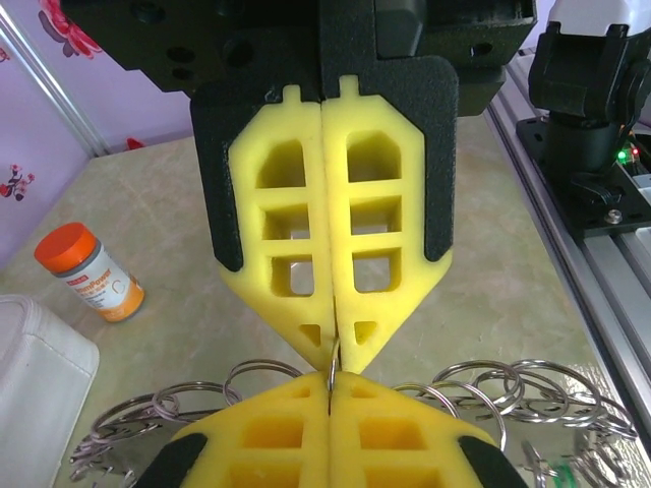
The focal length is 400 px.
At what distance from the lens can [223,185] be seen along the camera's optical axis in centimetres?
8.4

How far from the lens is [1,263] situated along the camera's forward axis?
60.0 cm

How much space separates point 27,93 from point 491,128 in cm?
75.7

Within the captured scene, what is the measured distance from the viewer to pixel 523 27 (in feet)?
0.314

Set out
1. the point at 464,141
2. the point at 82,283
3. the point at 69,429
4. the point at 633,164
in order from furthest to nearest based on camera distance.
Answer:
the point at 464,141 > the point at 633,164 > the point at 82,283 > the point at 69,429

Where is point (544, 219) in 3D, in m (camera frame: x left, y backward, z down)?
(-0.222, -0.403, -0.025)

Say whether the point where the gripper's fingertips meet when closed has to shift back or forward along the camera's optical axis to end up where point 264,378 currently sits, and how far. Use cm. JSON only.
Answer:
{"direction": "forward", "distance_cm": 25.1}

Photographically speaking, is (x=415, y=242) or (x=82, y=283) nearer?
(x=415, y=242)

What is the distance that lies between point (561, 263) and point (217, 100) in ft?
1.242

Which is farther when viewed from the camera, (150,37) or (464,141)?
(464,141)

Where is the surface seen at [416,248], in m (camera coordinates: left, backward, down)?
(-0.019, -0.086, 0.001)

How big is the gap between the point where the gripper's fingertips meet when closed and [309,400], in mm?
19

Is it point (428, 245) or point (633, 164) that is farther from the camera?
point (633, 164)

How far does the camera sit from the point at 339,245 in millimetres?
85

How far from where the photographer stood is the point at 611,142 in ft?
1.210

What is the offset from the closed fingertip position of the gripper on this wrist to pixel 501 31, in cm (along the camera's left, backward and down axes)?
(-4.2, -0.1, -8.1)

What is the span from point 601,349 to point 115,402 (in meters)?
0.415

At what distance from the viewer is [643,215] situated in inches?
13.96

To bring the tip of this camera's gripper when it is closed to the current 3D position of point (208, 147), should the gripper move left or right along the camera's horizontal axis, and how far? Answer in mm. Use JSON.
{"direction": "left", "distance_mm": 25}

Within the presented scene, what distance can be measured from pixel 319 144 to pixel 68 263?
38.2 cm

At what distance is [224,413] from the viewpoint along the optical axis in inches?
2.81

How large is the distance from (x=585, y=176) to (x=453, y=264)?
0.525ft

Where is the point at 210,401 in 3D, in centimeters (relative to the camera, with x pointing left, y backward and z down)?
(10.0, -34.6, 13.7)

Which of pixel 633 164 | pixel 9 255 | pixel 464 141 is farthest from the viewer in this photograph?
pixel 9 255

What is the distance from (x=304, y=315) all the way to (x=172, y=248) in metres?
0.461

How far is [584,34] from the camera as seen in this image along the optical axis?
12.38 inches

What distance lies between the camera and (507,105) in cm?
54.3
